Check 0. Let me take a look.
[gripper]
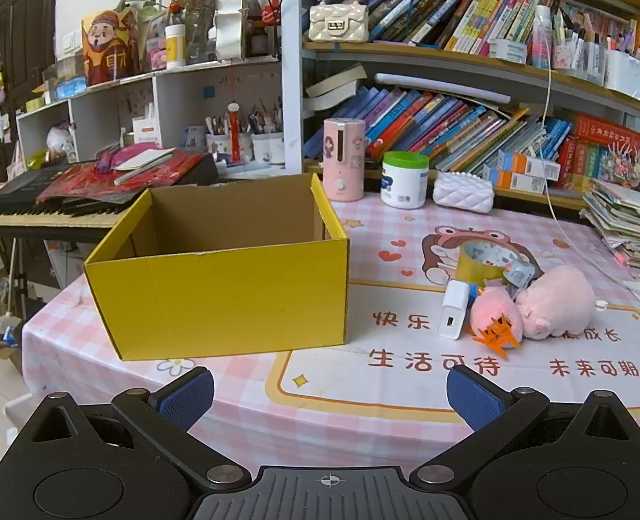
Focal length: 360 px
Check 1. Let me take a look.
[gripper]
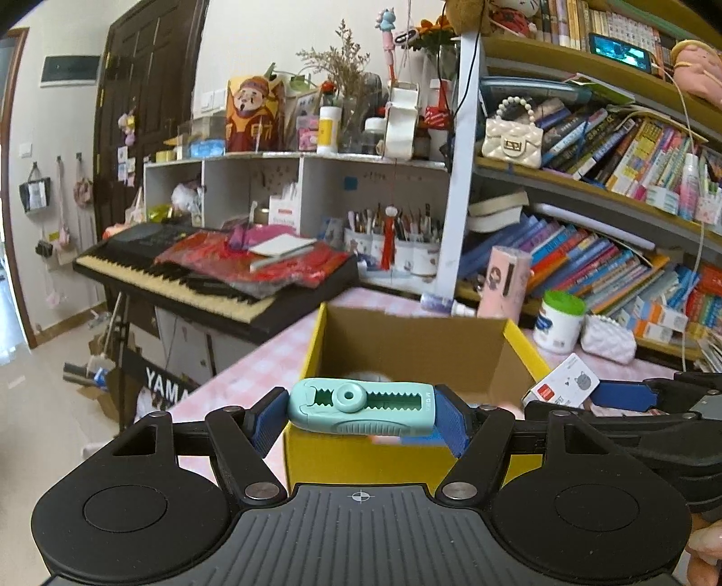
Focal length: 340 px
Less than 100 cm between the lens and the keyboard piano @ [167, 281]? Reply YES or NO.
YES

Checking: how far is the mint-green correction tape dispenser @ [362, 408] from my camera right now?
about 13.9 cm

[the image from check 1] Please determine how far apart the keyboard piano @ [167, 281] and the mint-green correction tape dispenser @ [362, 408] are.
about 73.3 cm

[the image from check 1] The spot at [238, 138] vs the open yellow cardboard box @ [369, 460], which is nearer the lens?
the open yellow cardboard box @ [369, 460]

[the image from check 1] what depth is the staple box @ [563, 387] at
about 18.4 cm

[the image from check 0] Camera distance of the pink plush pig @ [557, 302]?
about 32.2 cm

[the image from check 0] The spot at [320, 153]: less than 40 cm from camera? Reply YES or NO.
NO

